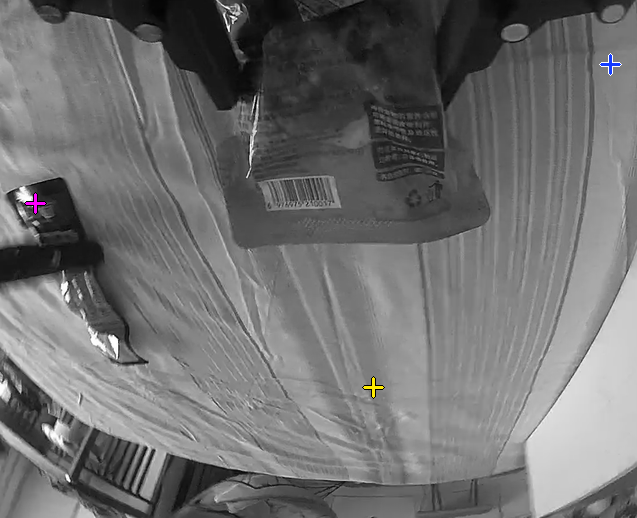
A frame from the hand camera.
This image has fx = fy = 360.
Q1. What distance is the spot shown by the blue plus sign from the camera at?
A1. Close to 83 mm.

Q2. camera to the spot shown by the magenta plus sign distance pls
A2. 158 mm.

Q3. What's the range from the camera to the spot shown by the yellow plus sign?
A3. The camera is 233 mm from the spot shown by the yellow plus sign.

